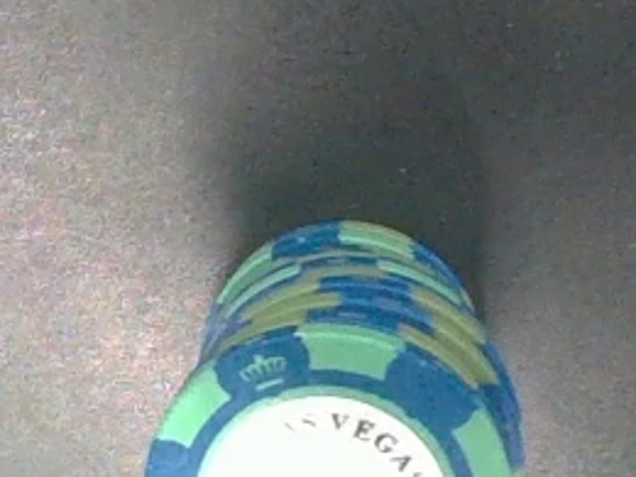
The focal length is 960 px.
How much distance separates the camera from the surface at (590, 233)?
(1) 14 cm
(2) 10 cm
(1) 14 cm
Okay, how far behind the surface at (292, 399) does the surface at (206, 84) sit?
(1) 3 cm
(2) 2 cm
(1) 3 cm
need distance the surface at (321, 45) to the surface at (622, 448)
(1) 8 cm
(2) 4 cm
(1) 8 cm
